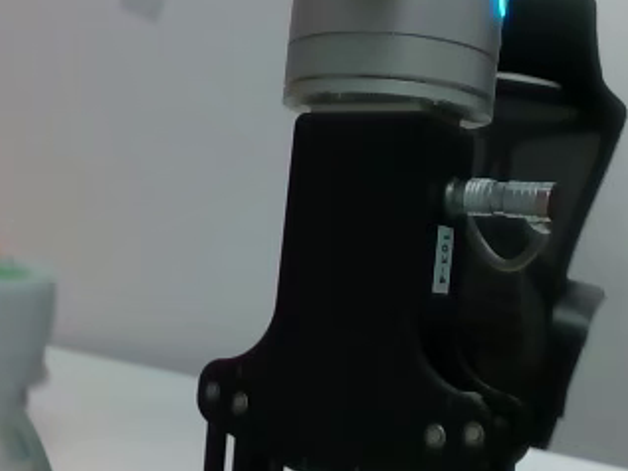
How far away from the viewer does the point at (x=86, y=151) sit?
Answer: 867 millimeters
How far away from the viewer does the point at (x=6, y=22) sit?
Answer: 856 millimeters
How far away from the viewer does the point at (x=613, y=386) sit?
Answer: 2527 millimeters
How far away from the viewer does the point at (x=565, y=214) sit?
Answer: 2236 millimeters
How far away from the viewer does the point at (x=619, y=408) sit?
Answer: 2533 millimeters
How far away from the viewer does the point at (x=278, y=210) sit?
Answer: 869 millimeters
